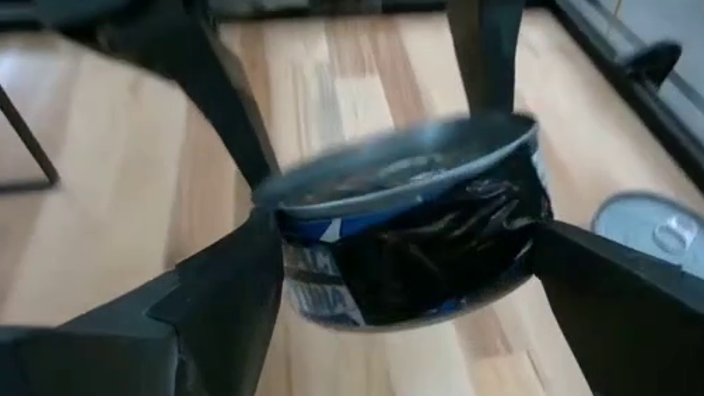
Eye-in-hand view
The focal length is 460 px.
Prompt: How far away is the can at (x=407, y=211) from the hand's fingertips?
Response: 0.014 m.

